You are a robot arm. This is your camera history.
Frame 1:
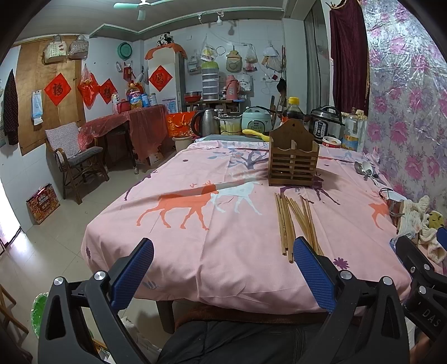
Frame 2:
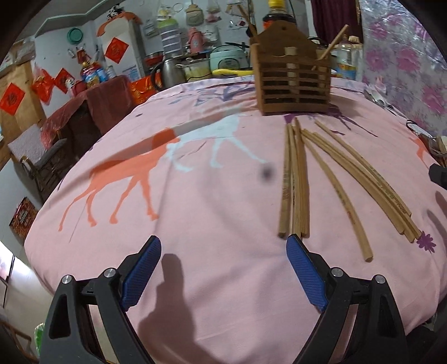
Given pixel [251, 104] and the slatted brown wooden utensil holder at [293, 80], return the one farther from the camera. Pixel [251, 104] is farther.
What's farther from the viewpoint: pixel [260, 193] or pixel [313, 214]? Probably pixel [260, 193].
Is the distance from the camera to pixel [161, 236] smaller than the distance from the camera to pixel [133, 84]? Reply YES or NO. YES.
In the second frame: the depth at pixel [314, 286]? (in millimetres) I'd say 65 millimeters.
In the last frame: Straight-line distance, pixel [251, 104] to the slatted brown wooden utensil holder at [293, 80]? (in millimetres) They're about 114 millimeters apart.
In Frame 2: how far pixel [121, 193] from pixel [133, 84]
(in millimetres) About 2145 millimeters, straight-line.
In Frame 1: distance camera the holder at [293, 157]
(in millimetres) I'd estimate 460 millimeters.
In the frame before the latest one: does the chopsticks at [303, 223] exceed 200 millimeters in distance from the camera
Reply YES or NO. YES.
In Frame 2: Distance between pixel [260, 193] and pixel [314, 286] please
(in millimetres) Straight line: 101 millimeters.
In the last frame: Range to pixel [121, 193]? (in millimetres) Close to 184 millimeters.
